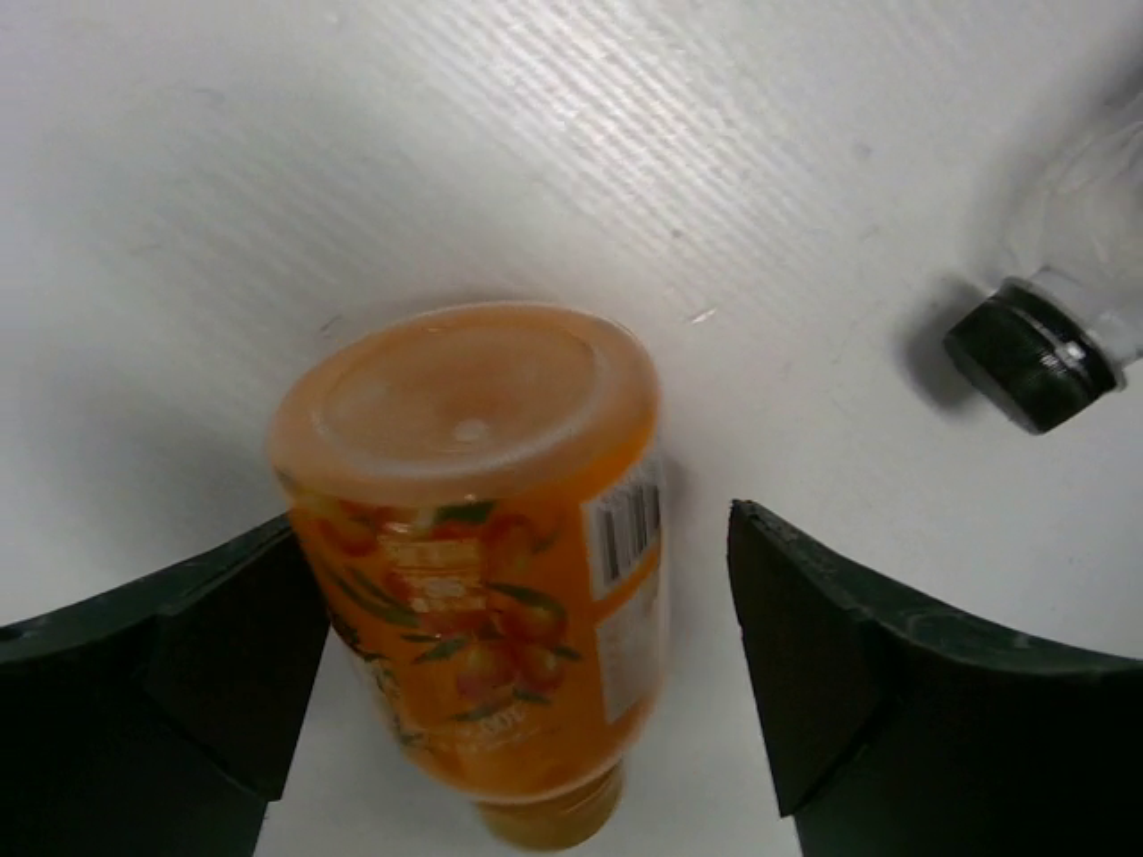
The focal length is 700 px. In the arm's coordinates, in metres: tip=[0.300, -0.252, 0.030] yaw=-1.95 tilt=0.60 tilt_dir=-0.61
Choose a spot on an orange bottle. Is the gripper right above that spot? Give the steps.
Orange bottle: pixel (483, 552)
Where the gripper would land: (532, 514)
Error right in the picture ≈ -0.011 m
Error up in the picture ≈ 0.015 m (measured parallel to the ground, though from here the point appears below the landing spot)
Picture right, in the arm's axes = (cos(yaw), sin(yaw)) = (cos(-1.95), sin(-1.95)) = (-0.370, -0.929)
Picture up, in the arm's axes = (-sin(yaw), cos(yaw)) = (0.929, -0.370)
Move = error right × picture right + error up × picture up = -0.011 × (-0.370, -0.929) + 0.015 × (0.929, -0.370) = (0.018, 0.005) m
Target = tip + move = (0.300, -0.252) + (0.018, 0.005) = (0.318, -0.247) m
Length of the move = √(0.018² + 0.005²) = 0.019 m
Lined up (within 0.02 m)? 0.019 < 0.02, so yes
